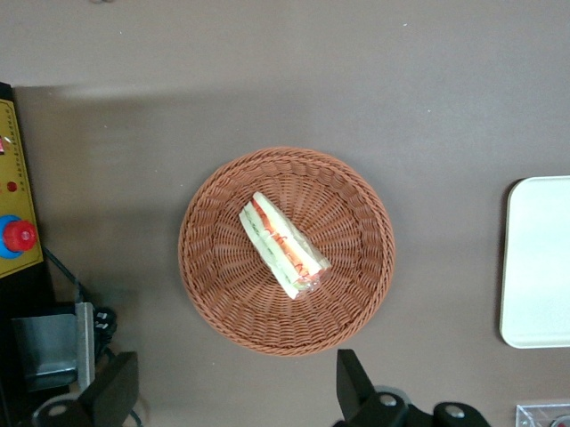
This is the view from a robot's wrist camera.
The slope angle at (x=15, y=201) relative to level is 86 degrees.
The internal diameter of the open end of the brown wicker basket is 27 cm.
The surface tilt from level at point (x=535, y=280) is 1 degree.
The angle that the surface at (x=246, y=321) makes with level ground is 54 degrees.
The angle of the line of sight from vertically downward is 8 degrees.
